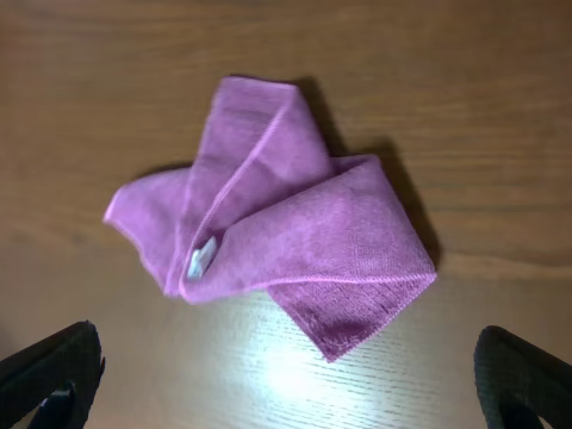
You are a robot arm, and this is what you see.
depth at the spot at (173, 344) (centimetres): 35.6
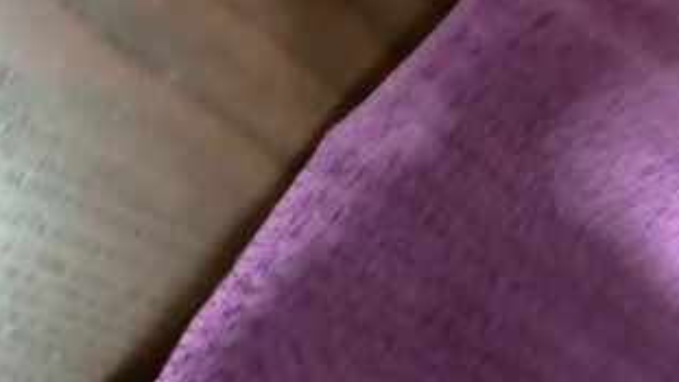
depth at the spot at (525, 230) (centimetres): 13.2
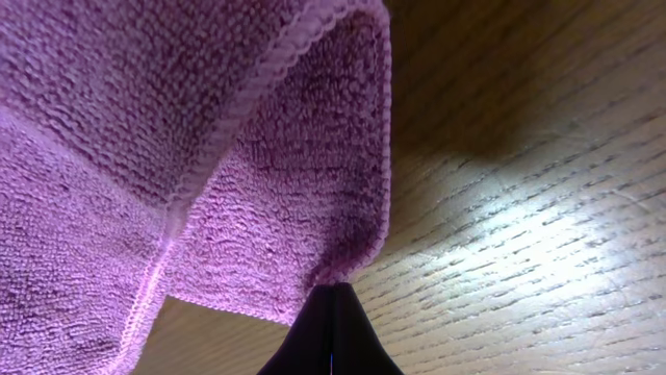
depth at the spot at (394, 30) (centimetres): 6.8
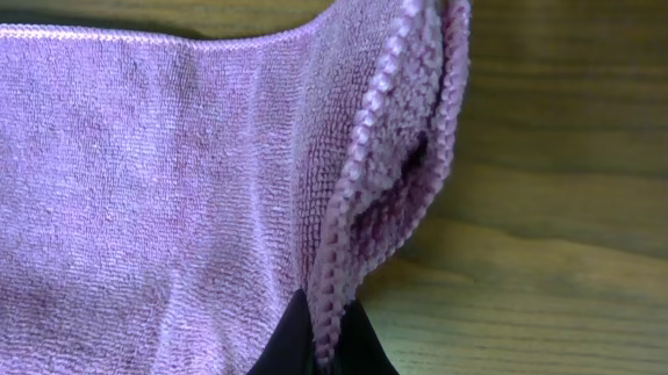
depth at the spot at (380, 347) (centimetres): 6.5
